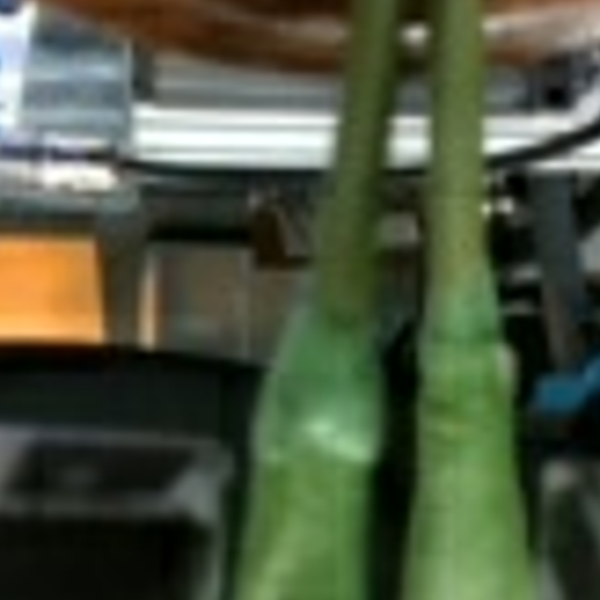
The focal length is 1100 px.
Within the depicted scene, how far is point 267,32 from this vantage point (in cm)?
9.0

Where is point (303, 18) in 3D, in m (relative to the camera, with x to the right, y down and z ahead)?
(0.000, -0.022, 0.091)

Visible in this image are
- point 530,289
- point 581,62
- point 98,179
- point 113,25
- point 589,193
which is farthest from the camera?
point 530,289

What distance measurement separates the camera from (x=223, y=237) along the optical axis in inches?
90.61

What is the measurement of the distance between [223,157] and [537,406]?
68.8cm

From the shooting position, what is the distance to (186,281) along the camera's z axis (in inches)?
89.09

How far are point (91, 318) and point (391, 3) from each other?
2203 millimetres

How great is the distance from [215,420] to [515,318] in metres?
0.435

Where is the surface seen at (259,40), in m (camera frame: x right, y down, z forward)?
(-0.003, -0.021, 0.091)

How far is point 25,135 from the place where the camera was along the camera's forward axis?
1.586ft

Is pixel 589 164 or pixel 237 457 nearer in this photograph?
pixel 589 164

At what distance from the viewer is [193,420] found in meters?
1.088

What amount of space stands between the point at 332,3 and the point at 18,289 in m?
2.233

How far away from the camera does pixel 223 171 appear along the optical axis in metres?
0.508

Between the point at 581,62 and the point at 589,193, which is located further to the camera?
the point at 589,193

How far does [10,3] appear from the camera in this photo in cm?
45.1

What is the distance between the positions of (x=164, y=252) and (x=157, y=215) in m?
0.075

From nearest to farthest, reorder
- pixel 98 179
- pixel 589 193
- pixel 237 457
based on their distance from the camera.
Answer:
pixel 98 179 < pixel 237 457 < pixel 589 193

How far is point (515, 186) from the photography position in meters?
2.038

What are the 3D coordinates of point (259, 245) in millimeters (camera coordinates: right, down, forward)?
(-62, -85, 1738)

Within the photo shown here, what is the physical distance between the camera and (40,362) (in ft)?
3.667

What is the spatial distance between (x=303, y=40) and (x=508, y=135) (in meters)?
0.552

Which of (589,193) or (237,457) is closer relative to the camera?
(237,457)
